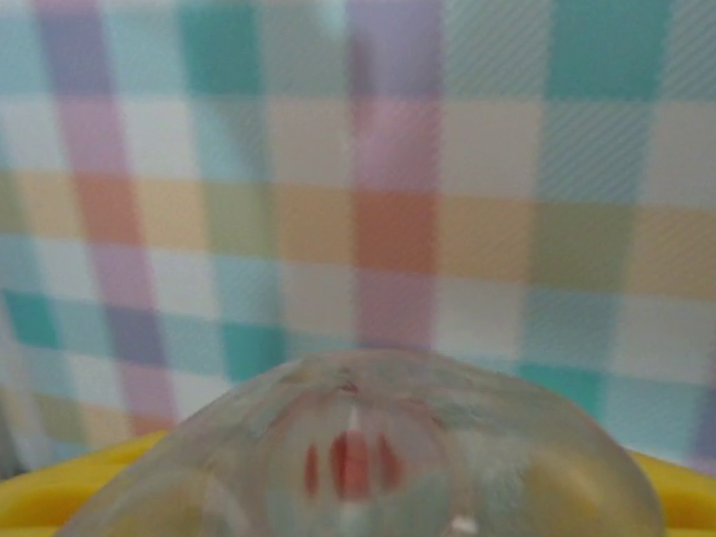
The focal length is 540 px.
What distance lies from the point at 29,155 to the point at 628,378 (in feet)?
2.345

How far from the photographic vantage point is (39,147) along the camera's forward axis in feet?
2.078

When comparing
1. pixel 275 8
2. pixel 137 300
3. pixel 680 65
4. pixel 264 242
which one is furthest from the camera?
pixel 137 300

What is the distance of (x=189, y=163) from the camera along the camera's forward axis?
58.4cm

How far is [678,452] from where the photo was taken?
21.90 inches

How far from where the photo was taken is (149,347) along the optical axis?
714mm

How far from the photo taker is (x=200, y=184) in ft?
1.939

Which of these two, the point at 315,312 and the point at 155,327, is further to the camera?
the point at 155,327

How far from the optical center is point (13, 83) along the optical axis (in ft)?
1.992

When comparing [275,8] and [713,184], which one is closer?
[713,184]

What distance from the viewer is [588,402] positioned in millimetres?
563

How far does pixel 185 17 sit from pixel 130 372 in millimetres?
470

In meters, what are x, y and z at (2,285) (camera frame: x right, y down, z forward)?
(-0.496, 0.023, 0.750)

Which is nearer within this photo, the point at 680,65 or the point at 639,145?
the point at 680,65

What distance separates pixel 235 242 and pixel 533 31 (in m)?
0.368

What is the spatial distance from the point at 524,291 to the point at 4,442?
856 mm

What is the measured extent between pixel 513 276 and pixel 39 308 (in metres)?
0.633

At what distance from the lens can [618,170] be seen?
0.464 meters

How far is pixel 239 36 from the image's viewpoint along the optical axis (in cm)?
51.1

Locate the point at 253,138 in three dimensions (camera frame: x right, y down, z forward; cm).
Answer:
(-10.7, -13.3, 55.1)

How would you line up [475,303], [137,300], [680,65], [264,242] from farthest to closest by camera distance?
1. [137,300]
2. [264,242]
3. [475,303]
4. [680,65]

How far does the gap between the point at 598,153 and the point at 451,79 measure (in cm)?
14.2

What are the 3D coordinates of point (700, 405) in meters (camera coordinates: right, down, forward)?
(0.335, 0.134, 0.529)
